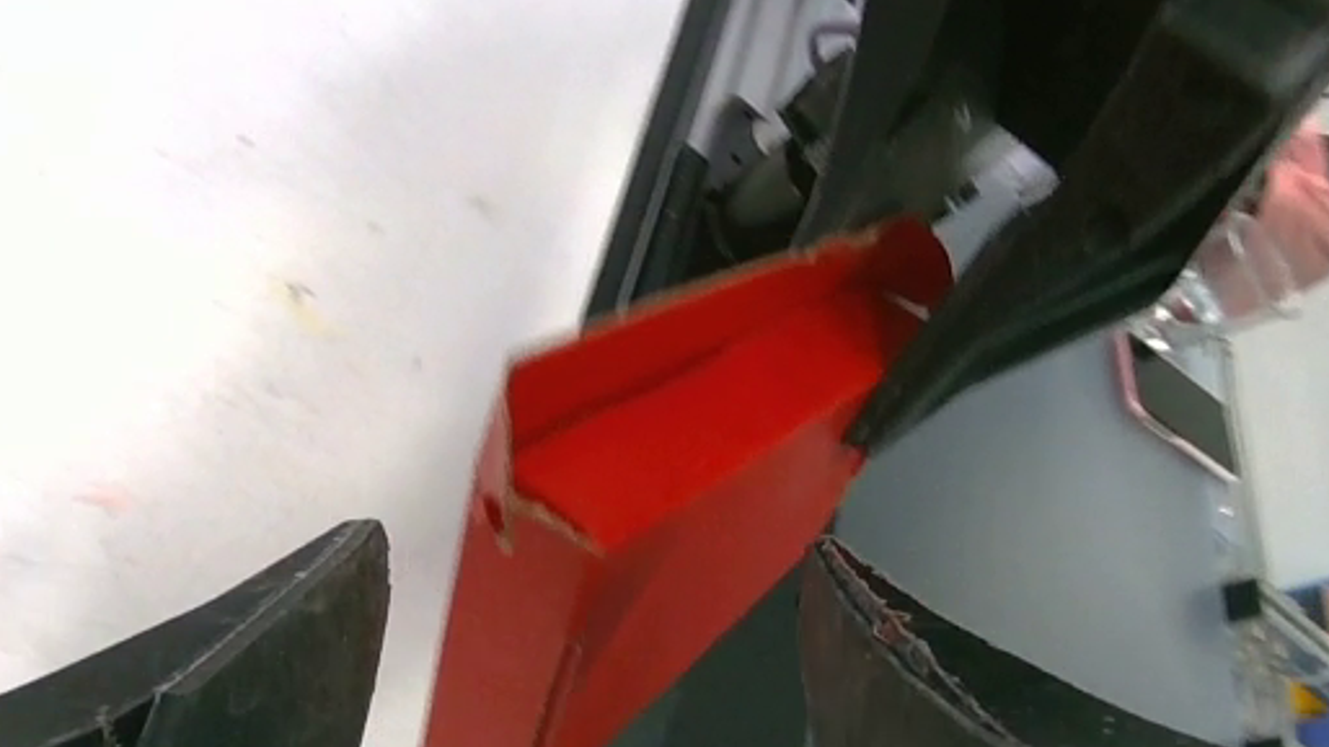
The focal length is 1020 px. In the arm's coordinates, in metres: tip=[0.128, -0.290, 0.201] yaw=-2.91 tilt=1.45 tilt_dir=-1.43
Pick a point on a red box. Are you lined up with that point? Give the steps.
Red box: pixel (665, 461)
Going straight down, the gripper lands at: (556, 571)
Error right in the picture ~ 0.015 m
Error up in the picture ~ 0.021 m
Picture right, in the arm's axes = (cos(yaw), sin(yaw)) = (cos(-2.91), sin(-2.91)) = (-0.973, -0.230)
Picture up, in the arm's axes = (-sin(yaw), cos(yaw)) = (0.230, -0.973)
Move = error right * picture right + error up * picture up = 0.015 * (-0.973, -0.230) + 0.021 * (0.230, -0.973) = (-0.010, -0.024) m
Target = tip + move = (0.128, -0.290) + (-0.010, -0.024) = (0.118, -0.314) m
Distance to move = sqrt((-0.010)**2 + (-0.024)**2) = 0.026 m
Lined up (within 0.02 m)? 0.026 >= 0.02, so no
